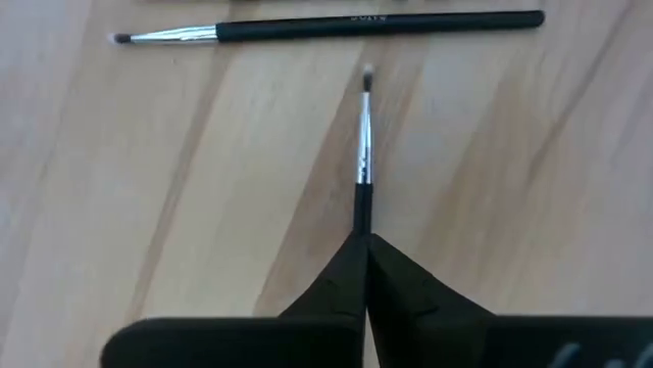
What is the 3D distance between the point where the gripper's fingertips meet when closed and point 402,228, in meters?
0.023

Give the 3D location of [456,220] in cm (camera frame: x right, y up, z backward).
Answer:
(4.7, -1.2, -12.2)

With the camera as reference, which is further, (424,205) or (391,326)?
(424,205)

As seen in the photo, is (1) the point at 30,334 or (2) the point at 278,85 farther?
(1) the point at 30,334

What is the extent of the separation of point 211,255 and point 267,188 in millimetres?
36

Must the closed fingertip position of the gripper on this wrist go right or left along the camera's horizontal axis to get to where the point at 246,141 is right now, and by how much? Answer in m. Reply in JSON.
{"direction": "left", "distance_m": 0.041}

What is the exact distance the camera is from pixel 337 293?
0.066m

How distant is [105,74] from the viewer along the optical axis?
0.397ft

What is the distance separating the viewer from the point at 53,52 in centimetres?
12.1

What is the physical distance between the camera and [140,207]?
130 millimetres

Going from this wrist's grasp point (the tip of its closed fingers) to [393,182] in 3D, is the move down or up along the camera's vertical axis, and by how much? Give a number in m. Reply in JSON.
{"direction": "up", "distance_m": 0.021}

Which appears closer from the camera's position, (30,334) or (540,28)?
(540,28)

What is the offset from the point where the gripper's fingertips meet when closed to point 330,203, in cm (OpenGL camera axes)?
(-1.0, 1.3, -1.4)

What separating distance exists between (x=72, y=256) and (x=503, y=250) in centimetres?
17.2

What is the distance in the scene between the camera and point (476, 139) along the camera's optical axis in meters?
0.116

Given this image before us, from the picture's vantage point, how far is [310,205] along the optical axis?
0.125m

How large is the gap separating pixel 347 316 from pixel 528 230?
0.310ft

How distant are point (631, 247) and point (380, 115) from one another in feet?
0.340

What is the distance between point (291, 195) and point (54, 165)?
0.095 m

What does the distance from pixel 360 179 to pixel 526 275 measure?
7.3 centimetres

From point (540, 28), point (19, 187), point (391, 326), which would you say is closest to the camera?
point (391, 326)

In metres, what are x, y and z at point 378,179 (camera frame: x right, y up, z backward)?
(0.018, 0.003, -0.121)

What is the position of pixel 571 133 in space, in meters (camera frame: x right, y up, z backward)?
(0.084, 0.019, -0.114)

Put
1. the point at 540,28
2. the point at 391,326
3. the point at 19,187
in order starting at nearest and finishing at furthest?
the point at 391,326, the point at 540,28, the point at 19,187

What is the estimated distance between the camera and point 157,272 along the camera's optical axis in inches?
5.28

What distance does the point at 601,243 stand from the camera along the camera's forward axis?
120mm

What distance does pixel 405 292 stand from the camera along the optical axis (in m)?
0.066
